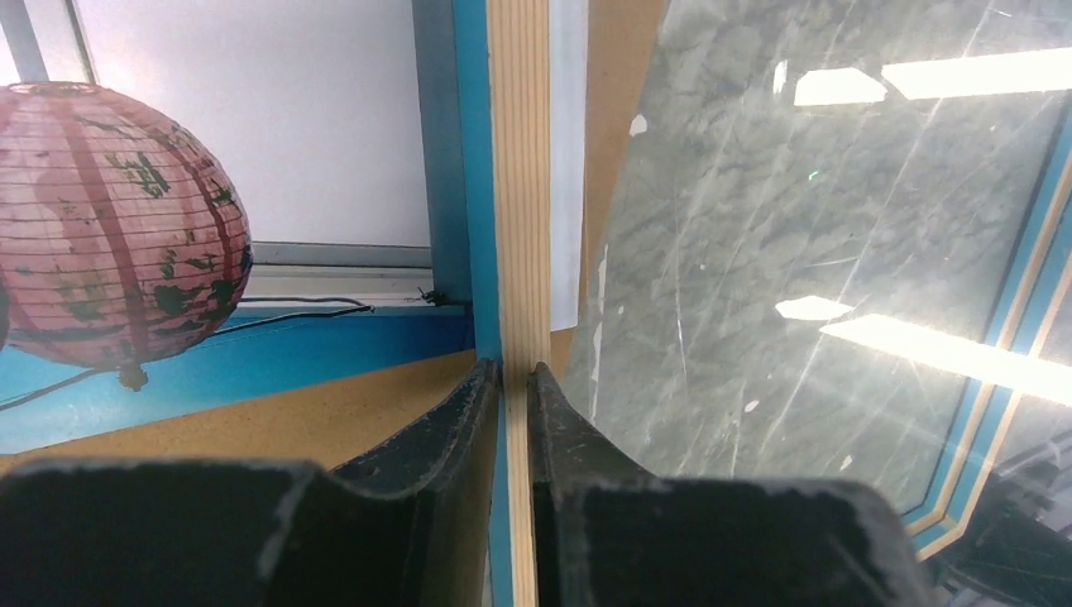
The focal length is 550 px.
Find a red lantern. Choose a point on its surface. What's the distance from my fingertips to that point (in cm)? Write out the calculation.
Where the fingertips would meet: pixel (512, 371), depth: about 14.9 cm
Red lantern: pixel (124, 230), depth: about 11.5 cm
Forward = object depth - fingertip depth = 11.5 - 14.9 = -3.4 cm
Right of the fingertips: about -8.1 cm
Down from the fingertips: about -3.4 cm
Straight-line distance = sqrt(forward^2 + right^2 + down^2) = sqrt((-3.4)^2 + (-8.1)^2 + (-3.4)^2) = 9.4 cm
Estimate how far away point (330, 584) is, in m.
0.039
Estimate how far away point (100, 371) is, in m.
0.122
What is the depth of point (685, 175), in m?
0.182
